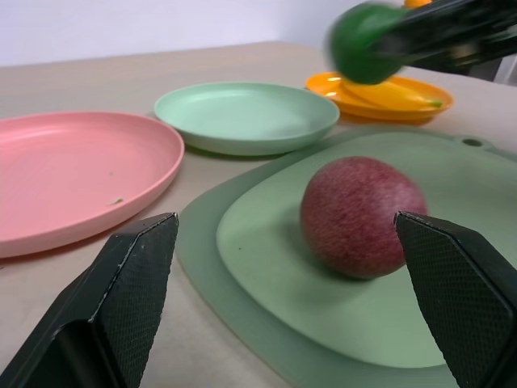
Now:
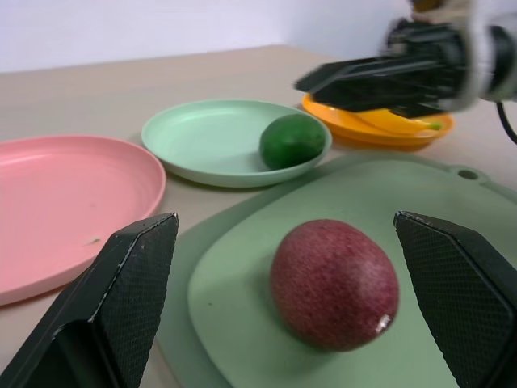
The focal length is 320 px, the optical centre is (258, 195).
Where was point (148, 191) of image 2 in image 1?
[166, 158]
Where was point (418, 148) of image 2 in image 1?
[422, 122]
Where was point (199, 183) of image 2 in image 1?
[213, 153]
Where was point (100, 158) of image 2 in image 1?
[113, 135]
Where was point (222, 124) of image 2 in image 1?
[229, 106]
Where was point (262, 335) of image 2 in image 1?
[295, 271]
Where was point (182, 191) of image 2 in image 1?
[198, 161]
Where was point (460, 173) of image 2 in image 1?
[464, 141]
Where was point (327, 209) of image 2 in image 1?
hidden
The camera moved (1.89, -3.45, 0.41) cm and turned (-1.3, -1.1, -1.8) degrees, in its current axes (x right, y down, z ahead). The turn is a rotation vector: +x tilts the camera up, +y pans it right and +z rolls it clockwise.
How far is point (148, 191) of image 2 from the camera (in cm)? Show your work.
Match in image 1: (166, 158)
Lens distortion: small
With the camera's turn undone = (166, 158) rotated by (1.3, 1.1, 1.8) degrees = (174, 148)
Parallax in y = 148 - 191 = -43 px
Pixels from centre = 148 - 195 = -47 px
Depth = (focal length * move down - pixels from centre * move ahead) / parallax = (320 * (-3.45) - (-47) * 0.41) / (-43) = (-1104 - (-19.27)) / (-43) = -1084.73 / (-43) = 25.2 cm
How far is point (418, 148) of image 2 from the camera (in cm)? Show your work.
Match in image 1: (422, 122)
Lens distortion: small
With the camera's turn undone = (422, 122) rotated by (1.3, 1.1, 1.8) degrees = (433, 119)
Parallax in y = 119 - 148 = -29 px
Pixels from centre = 119 - 195 = -76 px
Depth = (focal length * move down - pixels from centre * move ahead) / parallax = (320 * (-3.45) - (-76) * 0.41) / (-29) = (-1104 - (-31.16)) / (-29) = -1072.84 / (-29) = 37.0 cm
